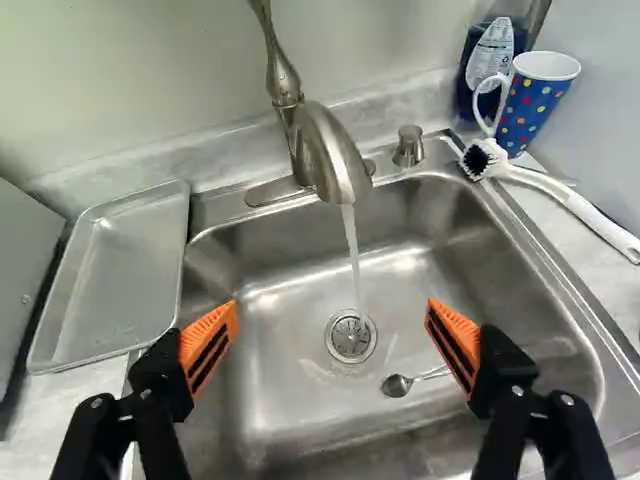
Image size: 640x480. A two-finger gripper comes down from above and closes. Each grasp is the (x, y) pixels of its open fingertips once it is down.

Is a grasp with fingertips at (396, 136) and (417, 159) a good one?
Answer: Yes

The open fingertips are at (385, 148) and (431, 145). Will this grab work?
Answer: Yes

